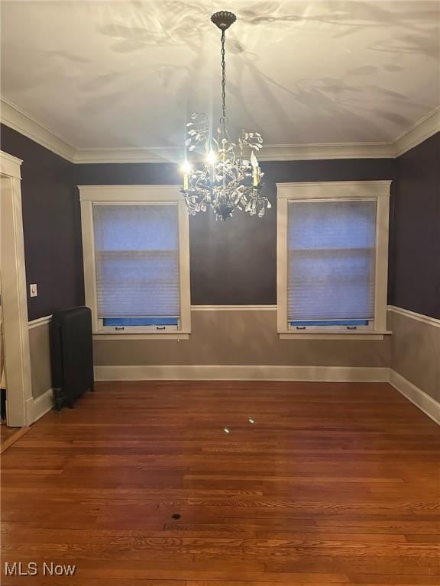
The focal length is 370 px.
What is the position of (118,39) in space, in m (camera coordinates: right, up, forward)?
(-0.58, 1.45, 2.10)

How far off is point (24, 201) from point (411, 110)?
3.45 metres

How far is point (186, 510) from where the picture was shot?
2195mm

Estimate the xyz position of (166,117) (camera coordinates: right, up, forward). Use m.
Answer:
(-0.47, 1.52, 3.17)

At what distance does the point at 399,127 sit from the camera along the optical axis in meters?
3.52

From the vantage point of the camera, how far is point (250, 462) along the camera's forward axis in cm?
269

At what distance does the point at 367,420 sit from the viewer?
3.34m

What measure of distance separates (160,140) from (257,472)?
317 cm

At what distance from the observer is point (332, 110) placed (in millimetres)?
3080

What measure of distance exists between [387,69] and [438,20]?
48cm

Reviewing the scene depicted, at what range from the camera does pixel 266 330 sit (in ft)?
14.3

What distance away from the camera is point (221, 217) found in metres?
2.25

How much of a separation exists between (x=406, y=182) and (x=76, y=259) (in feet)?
12.3

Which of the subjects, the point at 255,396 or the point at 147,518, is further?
the point at 255,396

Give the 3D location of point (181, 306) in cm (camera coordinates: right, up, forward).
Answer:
(-46, -16, 436)

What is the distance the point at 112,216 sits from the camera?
14.1 ft

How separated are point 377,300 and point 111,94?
3402 millimetres

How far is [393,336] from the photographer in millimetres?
4215

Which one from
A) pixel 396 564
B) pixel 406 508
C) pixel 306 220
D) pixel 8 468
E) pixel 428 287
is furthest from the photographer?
pixel 306 220

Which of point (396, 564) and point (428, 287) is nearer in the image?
point (396, 564)

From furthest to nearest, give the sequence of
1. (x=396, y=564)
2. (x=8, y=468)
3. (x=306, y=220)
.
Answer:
(x=306, y=220) → (x=8, y=468) → (x=396, y=564)

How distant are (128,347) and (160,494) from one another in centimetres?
231

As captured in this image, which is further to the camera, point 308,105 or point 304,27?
point 308,105
